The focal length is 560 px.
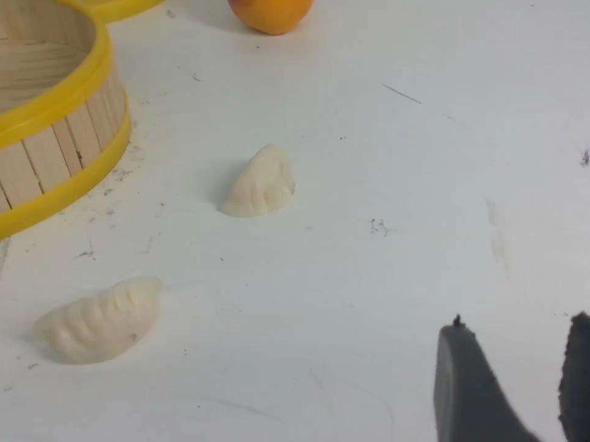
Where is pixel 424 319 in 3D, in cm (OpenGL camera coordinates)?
(6.3, -4.8, -26.9)

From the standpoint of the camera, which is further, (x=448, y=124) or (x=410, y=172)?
(x=448, y=124)

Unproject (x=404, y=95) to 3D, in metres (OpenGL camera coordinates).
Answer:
(0.084, 0.097, -0.433)

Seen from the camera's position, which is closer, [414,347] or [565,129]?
[414,347]

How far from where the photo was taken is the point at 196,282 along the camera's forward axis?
29.0 centimetres

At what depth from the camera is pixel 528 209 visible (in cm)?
32.9

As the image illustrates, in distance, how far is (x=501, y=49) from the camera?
1.598 feet

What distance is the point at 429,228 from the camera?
0.318 metres

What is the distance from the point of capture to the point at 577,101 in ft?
1.375

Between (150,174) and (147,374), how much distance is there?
15.2cm

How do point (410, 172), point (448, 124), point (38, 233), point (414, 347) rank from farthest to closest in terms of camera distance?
point (448, 124) > point (410, 172) > point (38, 233) > point (414, 347)

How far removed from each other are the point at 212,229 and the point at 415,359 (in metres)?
0.136

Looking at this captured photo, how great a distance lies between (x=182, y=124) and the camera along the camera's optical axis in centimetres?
40.7

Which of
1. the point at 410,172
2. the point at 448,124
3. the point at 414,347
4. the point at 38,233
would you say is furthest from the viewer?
the point at 448,124

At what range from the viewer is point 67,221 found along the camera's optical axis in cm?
32.8

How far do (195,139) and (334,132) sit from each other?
0.098 m

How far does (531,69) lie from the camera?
460 millimetres

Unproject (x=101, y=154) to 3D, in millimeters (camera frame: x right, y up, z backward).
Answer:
(-121, 42, -352)

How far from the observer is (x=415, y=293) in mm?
282

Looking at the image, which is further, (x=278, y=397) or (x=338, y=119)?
(x=338, y=119)

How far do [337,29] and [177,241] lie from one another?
30.3 cm

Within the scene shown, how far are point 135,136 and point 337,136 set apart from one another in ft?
0.464

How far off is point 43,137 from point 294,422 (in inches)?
8.04
